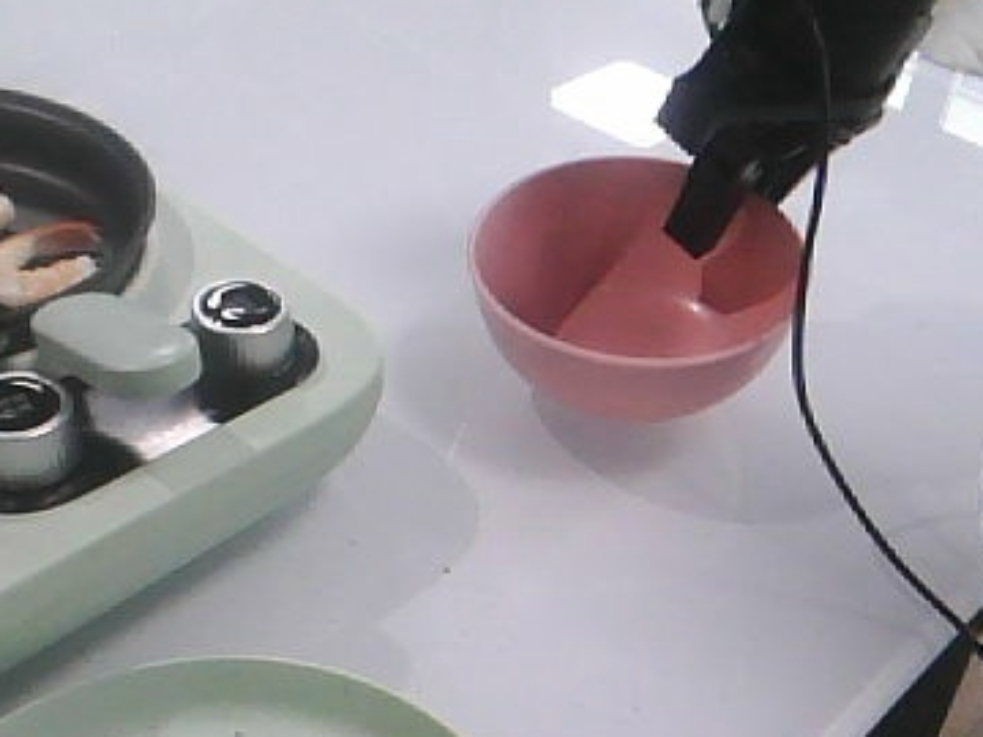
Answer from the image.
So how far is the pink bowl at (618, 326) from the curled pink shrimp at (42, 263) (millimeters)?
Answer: 230 mm.
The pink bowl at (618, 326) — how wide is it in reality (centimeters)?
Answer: 13.2 cm.
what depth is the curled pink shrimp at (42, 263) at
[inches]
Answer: 18.8 in.
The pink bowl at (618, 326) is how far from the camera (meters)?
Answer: 0.567 m.
